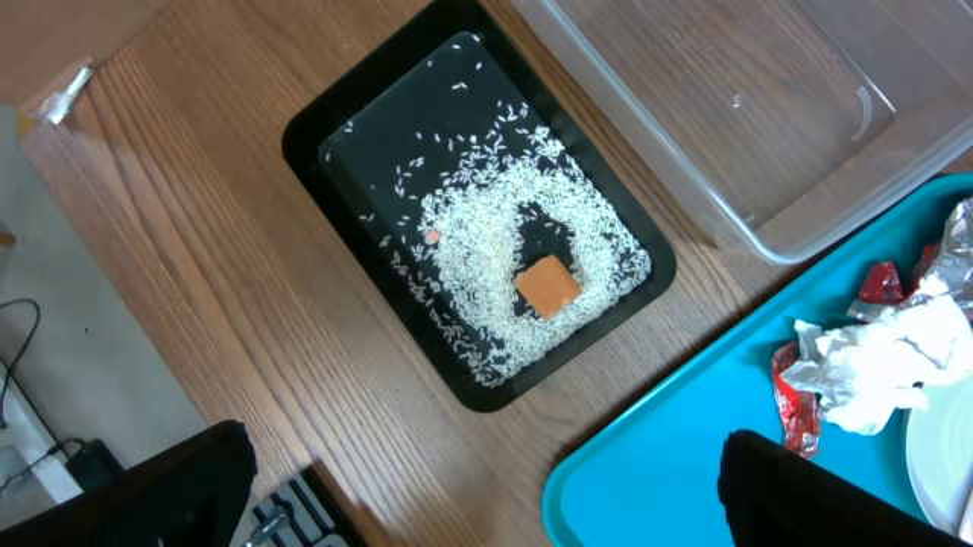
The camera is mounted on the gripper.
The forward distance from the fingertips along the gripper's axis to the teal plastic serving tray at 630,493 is 19.7 cm.
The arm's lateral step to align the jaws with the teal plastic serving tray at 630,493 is 11.0 cm to the right.
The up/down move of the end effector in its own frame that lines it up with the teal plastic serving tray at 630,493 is 24.7 cm down.
